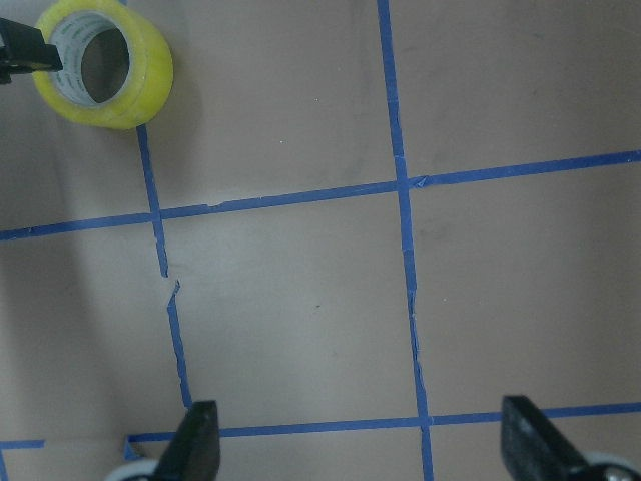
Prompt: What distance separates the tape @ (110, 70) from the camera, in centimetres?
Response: About 45.3 cm from the camera.

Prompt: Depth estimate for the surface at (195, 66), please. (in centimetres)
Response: Somewhere near 44.3 cm.

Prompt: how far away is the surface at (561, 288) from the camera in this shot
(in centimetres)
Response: About 44.1 cm from the camera.

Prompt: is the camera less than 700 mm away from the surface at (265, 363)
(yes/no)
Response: yes

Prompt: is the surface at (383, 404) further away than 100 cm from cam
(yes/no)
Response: no

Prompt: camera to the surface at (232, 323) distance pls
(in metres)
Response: 0.480 m.

